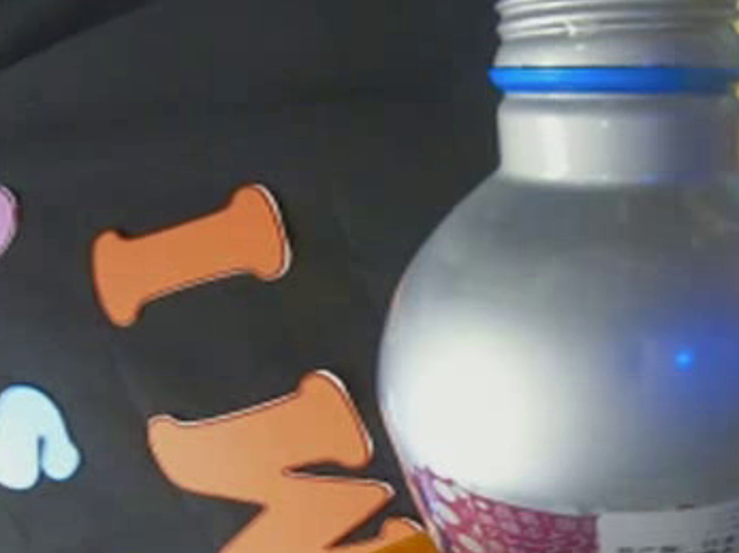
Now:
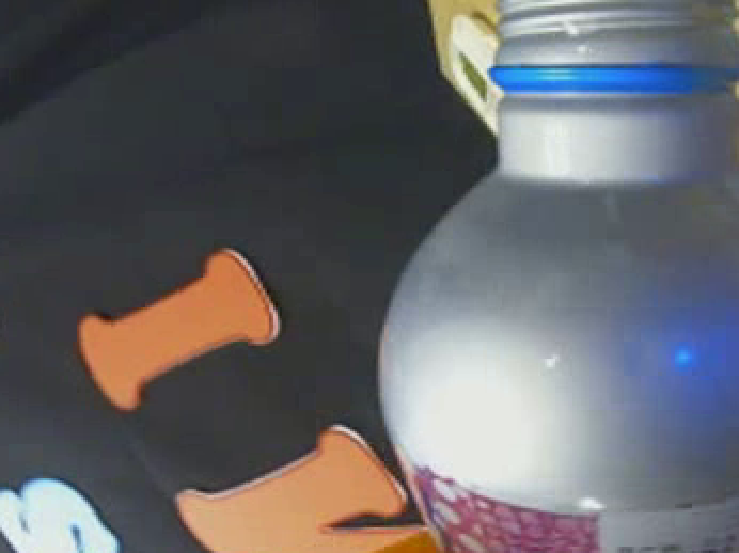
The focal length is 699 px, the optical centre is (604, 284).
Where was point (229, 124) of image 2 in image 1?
[280, 62]
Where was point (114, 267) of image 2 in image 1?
[142, 188]
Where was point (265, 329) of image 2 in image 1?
[275, 265]
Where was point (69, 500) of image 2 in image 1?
[42, 410]
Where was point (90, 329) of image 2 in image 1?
[106, 245]
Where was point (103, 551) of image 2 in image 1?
[62, 466]
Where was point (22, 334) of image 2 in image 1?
[38, 241]
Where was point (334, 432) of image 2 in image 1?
[317, 376]
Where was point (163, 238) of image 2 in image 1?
[197, 163]
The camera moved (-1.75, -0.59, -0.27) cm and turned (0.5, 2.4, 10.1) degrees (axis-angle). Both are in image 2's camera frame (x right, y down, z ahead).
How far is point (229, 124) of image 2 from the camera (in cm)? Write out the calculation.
Match in image 1: (280, 62)
Lens distortion: too large to triangulate
Estimated depth ≈ 59.1 cm
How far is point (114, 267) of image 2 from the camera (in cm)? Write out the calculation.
Match in image 1: (142, 188)
Lens distortion: too large to triangulate
Estimated depth ≈ 55.9 cm
